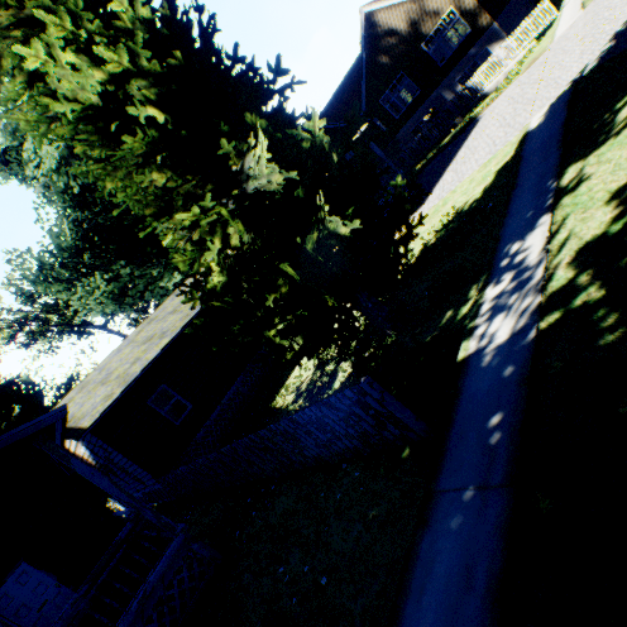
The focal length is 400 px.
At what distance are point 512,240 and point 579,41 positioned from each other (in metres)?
12.1

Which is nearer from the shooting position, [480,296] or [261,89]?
[480,296]

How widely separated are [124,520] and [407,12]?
3416cm

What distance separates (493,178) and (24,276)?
2960cm

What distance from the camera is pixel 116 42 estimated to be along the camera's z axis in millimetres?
6865

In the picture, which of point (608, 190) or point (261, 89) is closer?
point (608, 190)

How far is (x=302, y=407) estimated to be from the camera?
1125 cm

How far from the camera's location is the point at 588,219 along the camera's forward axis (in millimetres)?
5878

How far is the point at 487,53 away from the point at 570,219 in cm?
4389

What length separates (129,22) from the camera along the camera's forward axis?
693 centimetres

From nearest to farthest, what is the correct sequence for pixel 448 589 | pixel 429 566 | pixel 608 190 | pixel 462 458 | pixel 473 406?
1. pixel 448 589
2. pixel 429 566
3. pixel 462 458
4. pixel 473 406
5. pixel 608 190

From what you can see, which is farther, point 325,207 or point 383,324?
point 383,324

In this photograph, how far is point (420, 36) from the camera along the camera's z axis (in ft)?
95.7

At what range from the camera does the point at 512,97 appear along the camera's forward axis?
17.7 metres

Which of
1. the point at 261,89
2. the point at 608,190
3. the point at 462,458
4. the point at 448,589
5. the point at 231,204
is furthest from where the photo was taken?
the point at 261,89

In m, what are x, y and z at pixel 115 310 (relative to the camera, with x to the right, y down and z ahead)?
(-18.08, -0.28, 37.71)

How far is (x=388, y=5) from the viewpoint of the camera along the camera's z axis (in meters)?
28.9

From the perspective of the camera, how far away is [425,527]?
4.32 meters

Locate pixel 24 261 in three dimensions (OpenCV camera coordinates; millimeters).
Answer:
(-19532, -3556, 28092)

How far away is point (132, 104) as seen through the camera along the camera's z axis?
7390mm

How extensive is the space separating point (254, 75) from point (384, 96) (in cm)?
3259

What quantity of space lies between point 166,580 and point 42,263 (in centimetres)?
2818

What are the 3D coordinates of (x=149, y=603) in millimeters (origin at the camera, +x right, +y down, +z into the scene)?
(-3156, 5631, 7838)
